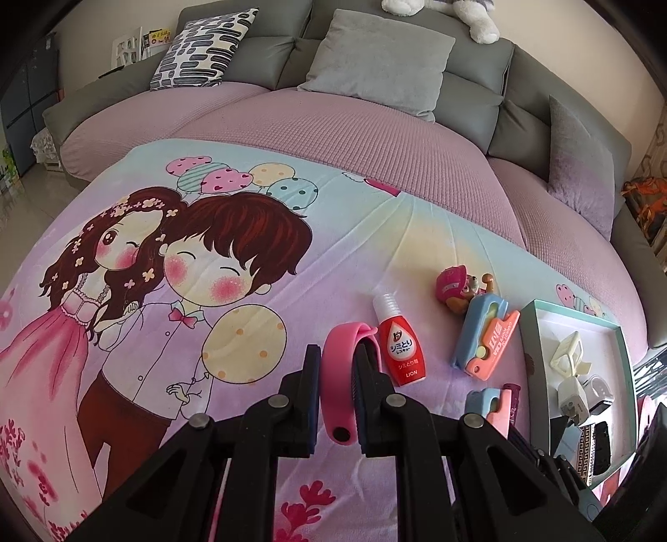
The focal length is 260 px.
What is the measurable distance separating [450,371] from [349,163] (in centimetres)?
32.5

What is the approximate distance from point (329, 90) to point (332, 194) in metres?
0.52

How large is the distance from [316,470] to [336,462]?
0.01m

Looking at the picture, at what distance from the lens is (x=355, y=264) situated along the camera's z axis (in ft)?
0.77

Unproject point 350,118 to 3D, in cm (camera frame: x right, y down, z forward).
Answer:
(3.9, -36.7, 46.8)

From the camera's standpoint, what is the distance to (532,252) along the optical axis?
385mm

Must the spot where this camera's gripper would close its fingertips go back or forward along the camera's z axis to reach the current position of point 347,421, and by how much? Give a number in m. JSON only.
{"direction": "back", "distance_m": 0.029}

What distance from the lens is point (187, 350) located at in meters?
0.17

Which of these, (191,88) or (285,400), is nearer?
(285,400)

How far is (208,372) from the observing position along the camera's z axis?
6.37 inches

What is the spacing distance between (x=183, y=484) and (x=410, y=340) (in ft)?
0.56

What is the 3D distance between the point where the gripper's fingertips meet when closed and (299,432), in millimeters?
64

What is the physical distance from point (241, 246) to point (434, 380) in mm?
203

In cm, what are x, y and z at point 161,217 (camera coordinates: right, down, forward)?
(-18.2, -7.5, 22.3)

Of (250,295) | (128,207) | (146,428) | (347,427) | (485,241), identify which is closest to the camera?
(347,427)

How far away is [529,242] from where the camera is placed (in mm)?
397

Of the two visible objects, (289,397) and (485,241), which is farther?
(485,241)

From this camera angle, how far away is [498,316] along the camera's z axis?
0.18 meters

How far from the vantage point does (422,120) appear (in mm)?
572

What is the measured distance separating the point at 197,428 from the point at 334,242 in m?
0.21

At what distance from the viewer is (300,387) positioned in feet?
0.28

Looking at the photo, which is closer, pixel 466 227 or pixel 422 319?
pixel 422 319

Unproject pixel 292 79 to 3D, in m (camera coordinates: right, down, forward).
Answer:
(-0.147, -0.758, 0.699)

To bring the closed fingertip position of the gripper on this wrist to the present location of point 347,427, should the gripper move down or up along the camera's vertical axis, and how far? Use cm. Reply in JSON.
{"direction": "down", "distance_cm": 2.8}

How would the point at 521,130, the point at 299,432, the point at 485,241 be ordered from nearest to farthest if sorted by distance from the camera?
1. the point at 299,432
2. the point at 485,241
3. the point at 521,130

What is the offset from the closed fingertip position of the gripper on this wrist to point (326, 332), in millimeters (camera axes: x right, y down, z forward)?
(-4, 0, 64)

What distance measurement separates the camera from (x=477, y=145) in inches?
26.82
